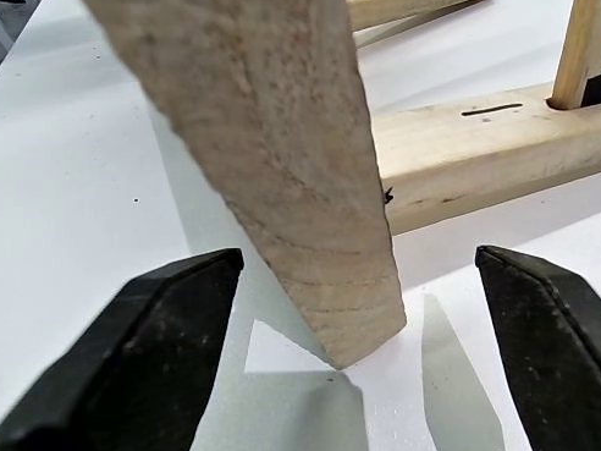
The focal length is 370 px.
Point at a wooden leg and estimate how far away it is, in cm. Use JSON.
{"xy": [226, 17], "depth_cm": 5.1}
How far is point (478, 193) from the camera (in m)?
0.143
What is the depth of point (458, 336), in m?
0.117
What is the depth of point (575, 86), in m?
0.138
